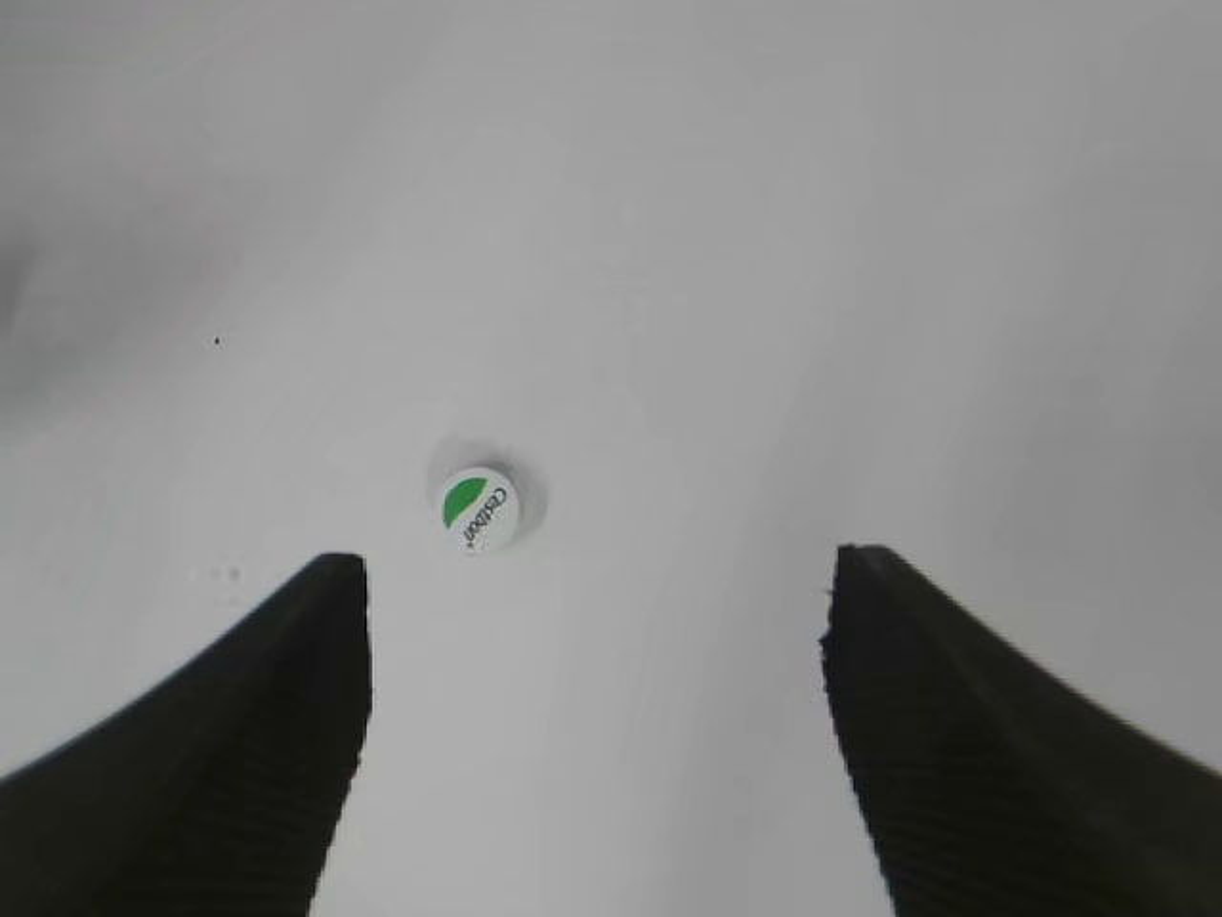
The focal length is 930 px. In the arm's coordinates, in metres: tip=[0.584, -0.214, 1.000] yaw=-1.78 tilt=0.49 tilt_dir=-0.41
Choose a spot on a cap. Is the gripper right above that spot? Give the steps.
Cap: at (480, 511)
Going straight down, the gripper lands at: (531, 527)
Offset right in the picture ≈ -0.019 m
Offset up in the picture ≈ 0.006 m
Picture right, in the arm's axes = (cos(yaw), sin(yaw)) = (cos(-1.78), sin(-1.78)) = (-0.208, -0.978)
Picture up, in the arm's axes = (-sin(yaw), cos(yaw)) = (0.978, -0.208)
Move = offset right * picture right + offset up * picture up = -0.019 * (-0.208, -0.978) + 0.006 * (0.978, -0.208) = (0.010, 0.017) m
Goal = tip + move = (0.584, -0.214) + (0.010, 0.017) = (0.594, -0.197) m
Length of the move = sqrt(0.010^2 + 0.017^2) = 0.01972 m
Lined up (within 0.02 m)? 0.01972 < 0.02, so yes
